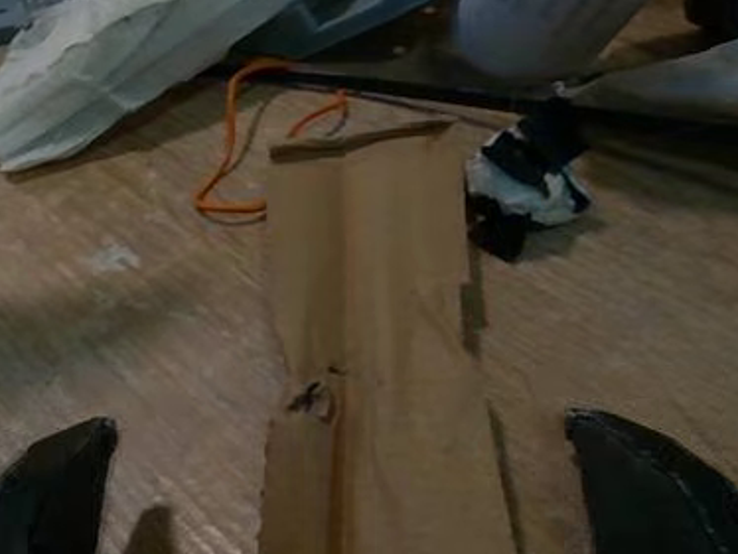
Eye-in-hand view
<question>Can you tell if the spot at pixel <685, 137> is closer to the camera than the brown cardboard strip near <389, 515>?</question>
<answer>no</answer>
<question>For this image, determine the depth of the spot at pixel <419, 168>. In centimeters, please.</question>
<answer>16.4cm or so.</answer>
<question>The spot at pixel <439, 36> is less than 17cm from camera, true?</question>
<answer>no</answer>
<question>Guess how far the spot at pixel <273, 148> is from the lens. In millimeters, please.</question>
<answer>It's about 175mm away.</answer>
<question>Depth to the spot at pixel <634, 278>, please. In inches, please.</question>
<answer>5.8in, roughly.</answer>
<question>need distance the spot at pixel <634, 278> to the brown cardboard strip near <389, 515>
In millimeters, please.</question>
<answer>Somewhere around 66mm.</answer>
